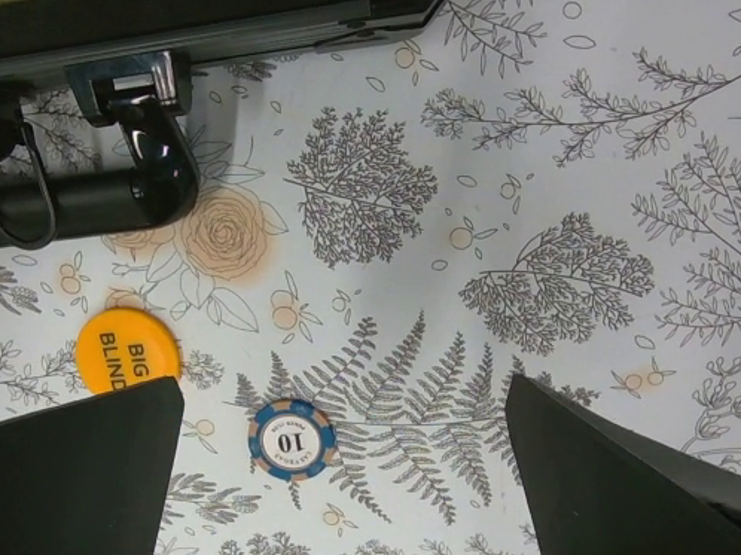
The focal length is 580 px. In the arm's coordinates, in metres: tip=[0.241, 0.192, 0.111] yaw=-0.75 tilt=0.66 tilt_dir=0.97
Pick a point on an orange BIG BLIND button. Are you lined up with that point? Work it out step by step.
Orange BIG BLIND button: pixel (125, 348)
Going straight down, the gripper lands at: (370, 311)
Error right in the picture ≈ -0.109 m
Error up in the picture ≈ -0.018 m
Picture right, in the arm's axes = (cos(yaw), sin(yaw)) = (cos(-0.75), sin(-0.75)) = (0.732, -0.682)
Picture up, in the arm's axes = (-sin(yaw), cos(yaw)) = (0.682, 0.732)
Move = error right * picture right + error up * picture up = -0.109 * (0.732, -0.682) + (-0.018) * (0.682, 0.732) = (-0.092, 0.061) m
Target = tip + move = (0.241, 0.192) + (-0.092, 0.061) = (0.149, 0.253) m
Length of the move = sqrt((-0.092)^2 + 0.061^2) = 0.110 m
Lined up (within 0.02 m)? 0.110 >= 0.02, so no
